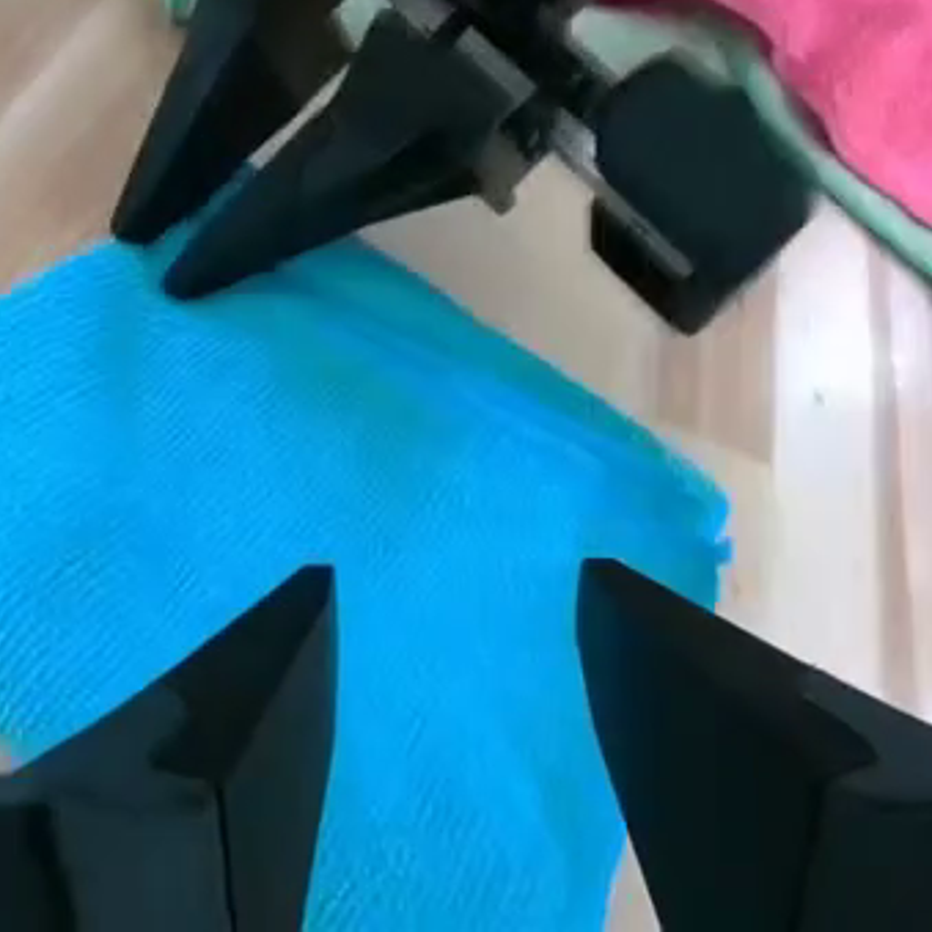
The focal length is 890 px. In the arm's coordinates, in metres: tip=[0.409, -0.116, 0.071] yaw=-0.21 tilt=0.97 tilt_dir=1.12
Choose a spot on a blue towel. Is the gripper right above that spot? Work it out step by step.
Blue towel: pixel (61, 482)
Spot straight below the gripper: (295, 751)
Error right in the picture ≈ -0.051 m
Error up in the picture ≈ 0.041 m
Picture right, in the arm's axes = (cos(yaw), sin(yaw)) = (cos(-0.21), sin(-0.21)) = (0.978, -0.208)
Picture up, in the arm's axes = (-sin(yaw), cos(yaw)) = (0.208, 0.978)
Move = error right × picture right + error up × picture up = -0.051 × (0.978, -0.208) + 0.041 × (0.208, 0.978) = (-0.041, 0.051) m
New position = tip + move = (0.409, -0.116) + (-0.041, 0.051) = (0.368, -0.065) m
Distance to move = √((-0.041)² + 0.051²) = 0.065 m
Lined up (within 0.02 m)? 0.065 ≥ 0.02, so no
